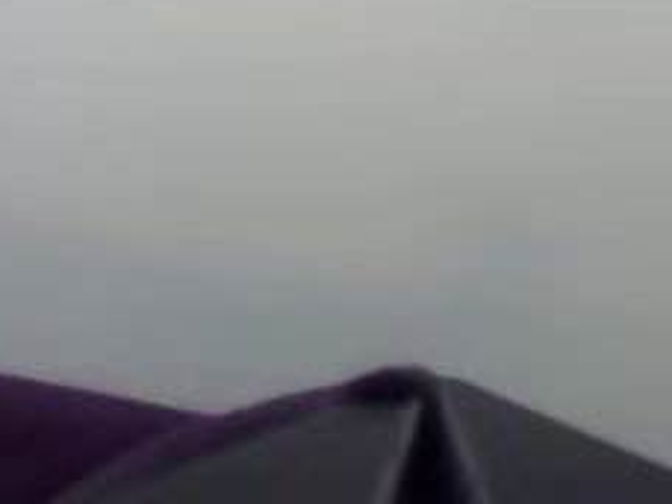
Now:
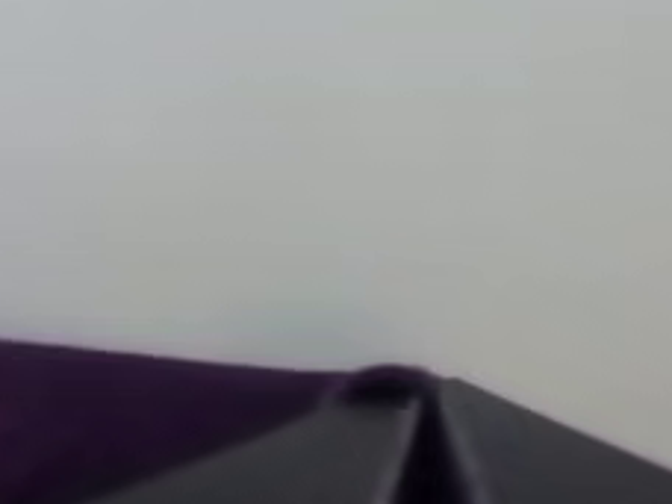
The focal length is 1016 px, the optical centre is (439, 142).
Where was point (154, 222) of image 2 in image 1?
[407, 24]
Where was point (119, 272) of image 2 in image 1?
[375, 55]
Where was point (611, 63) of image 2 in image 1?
out of view
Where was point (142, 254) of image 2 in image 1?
[394, 45]
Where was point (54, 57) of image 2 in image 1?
out of view
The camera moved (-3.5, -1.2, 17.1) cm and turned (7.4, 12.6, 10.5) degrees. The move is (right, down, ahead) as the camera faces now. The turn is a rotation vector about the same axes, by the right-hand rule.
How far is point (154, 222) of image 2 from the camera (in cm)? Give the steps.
In image 1: (407, 24)
Lens distortion: too large to triangulate
Estimated depth ≈ 43.9 cm
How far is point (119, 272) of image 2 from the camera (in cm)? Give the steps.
In image 1: (375, 55)
Lens distortion: too large to triangulate
Estimated depth ≈ 44.1 cm
